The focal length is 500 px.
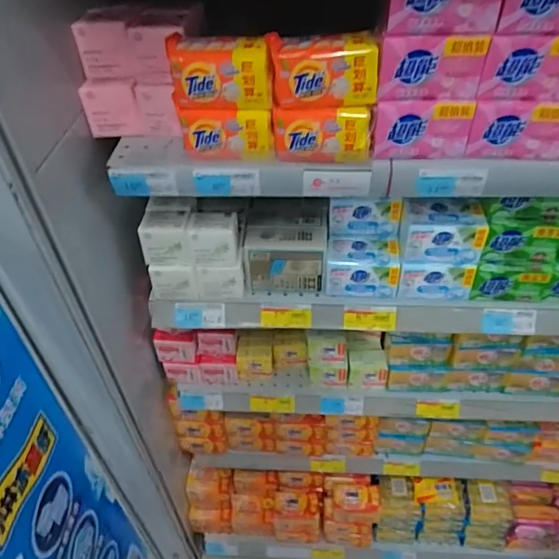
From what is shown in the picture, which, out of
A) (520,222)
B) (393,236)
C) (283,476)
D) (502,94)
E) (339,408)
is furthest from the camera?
(283,476)

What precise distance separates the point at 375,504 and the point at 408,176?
0.821m

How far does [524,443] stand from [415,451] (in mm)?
225

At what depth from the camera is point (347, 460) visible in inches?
43.94

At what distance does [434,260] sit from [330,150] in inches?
9.84

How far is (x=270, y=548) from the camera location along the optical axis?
1222 mm

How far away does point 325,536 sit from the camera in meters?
1.185

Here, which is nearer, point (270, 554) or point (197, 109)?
point (197, 109)

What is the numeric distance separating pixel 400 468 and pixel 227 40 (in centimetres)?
96.3

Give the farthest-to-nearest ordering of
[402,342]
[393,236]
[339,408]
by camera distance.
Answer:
[339,408]
[402,342]
[393,236]

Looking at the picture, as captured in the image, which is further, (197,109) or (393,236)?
(393,236)

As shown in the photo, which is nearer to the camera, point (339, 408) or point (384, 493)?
point (339, 408)

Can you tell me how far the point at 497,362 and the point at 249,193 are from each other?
0.554 metres

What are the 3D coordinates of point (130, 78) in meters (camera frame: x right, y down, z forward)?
(-0.182, -0.246, 0.608)

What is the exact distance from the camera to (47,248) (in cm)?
55.0

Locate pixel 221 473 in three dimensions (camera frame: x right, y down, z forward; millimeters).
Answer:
(-136, 456, 1170)

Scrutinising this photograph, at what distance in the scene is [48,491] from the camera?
0.697 meters

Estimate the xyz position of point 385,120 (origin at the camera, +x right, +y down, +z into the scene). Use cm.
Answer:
(11.9, -17.9, 56.1)

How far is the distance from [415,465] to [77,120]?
967 millimetres

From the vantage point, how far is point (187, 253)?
72.4cm

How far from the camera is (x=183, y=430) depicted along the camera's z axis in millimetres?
1050

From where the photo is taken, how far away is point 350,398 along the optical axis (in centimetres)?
94.1

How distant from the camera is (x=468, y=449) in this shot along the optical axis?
1068 mm
